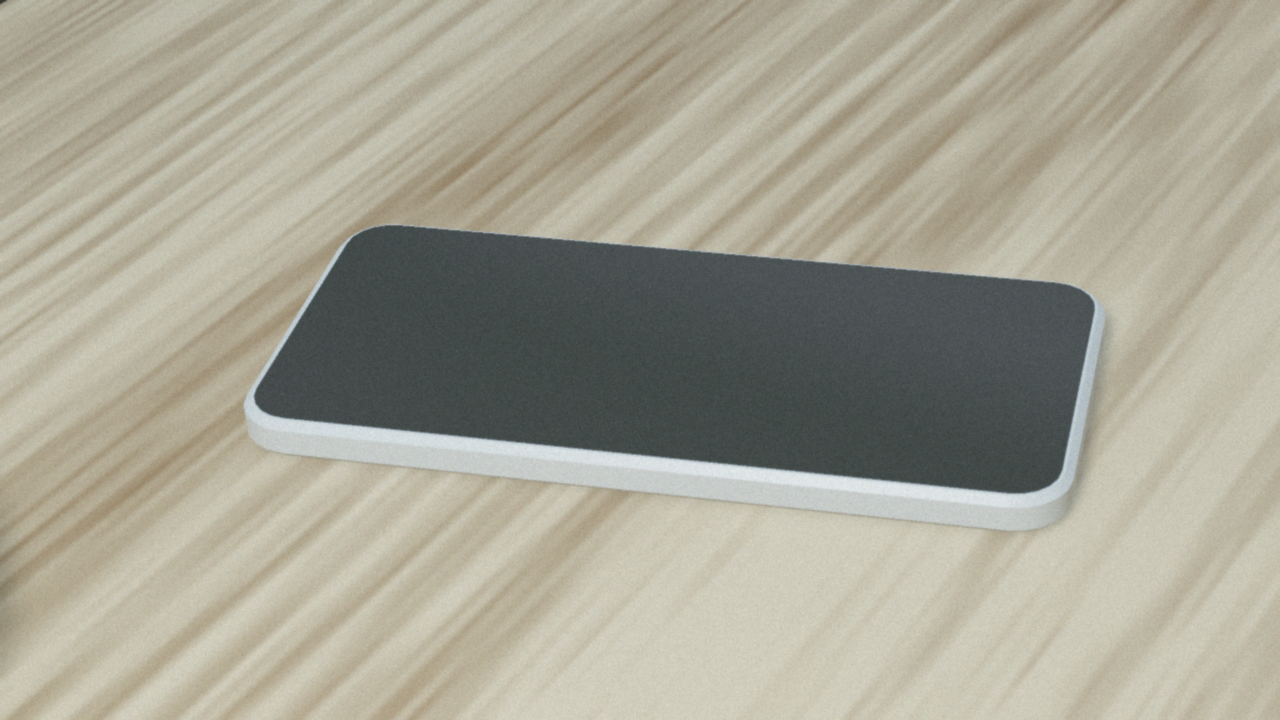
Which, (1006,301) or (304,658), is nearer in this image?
(304,658)

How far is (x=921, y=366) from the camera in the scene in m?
0.540

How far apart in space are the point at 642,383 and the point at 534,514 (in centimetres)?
3.6

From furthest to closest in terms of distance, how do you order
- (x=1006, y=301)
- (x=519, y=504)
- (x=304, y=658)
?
(x=1006, y=301) → (x=519, y=504) → (x=304, y=658)

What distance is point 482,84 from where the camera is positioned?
2.167 ft

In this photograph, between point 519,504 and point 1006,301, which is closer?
point 519,504

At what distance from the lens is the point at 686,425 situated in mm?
526

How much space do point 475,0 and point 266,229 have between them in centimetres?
11.4

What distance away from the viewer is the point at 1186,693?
47.0 cm

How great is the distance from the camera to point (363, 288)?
57.2 centimetres

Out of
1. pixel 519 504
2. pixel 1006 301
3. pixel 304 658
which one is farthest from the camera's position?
pixel 1006 301

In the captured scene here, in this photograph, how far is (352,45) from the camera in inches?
26.78

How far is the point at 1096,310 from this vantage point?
1.816ft

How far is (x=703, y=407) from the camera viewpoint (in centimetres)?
53.1

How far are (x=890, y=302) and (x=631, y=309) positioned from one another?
0.166ft

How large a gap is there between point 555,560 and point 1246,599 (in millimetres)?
120

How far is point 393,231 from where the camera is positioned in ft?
1.936

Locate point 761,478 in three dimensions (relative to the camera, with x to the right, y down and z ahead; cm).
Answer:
(2.2, 2.1, 51.4)

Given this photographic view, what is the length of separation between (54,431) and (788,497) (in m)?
0.143

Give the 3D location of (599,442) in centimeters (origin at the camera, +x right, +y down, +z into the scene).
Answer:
(-0.7, 1.5, 52.3)

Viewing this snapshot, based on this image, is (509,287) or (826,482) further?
(509,287)

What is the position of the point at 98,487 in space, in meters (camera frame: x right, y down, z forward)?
(-0.101, 0.024, 0.532)

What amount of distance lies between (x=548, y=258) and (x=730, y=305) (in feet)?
0.136
